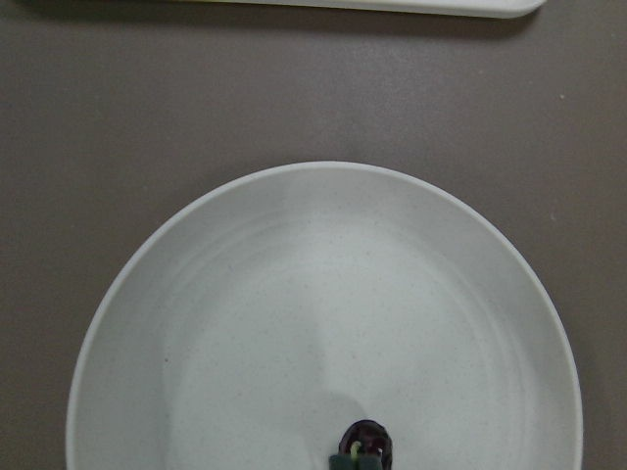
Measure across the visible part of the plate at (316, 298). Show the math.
Real size: about 18.5 cm
Edge pixels: (95, 316), (557, 316)
Apparent size = 557 - 95 = 462 px
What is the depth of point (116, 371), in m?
0.177
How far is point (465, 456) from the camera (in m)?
0.194
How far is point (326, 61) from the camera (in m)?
0.232
